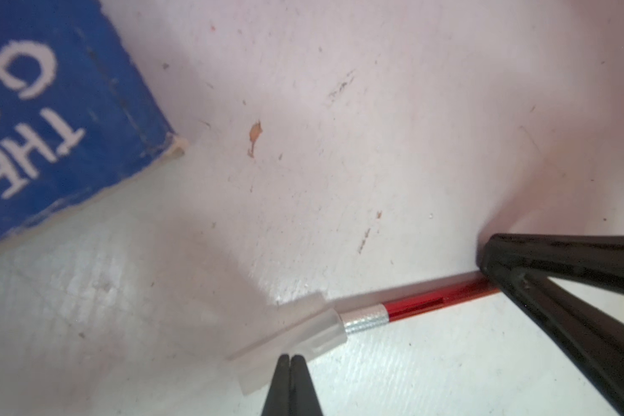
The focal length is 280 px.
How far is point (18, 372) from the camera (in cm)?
8.2
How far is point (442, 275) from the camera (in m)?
0.125
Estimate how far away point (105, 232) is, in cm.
8.3
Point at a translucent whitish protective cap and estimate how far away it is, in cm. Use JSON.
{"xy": [317, 335], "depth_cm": 11.0}
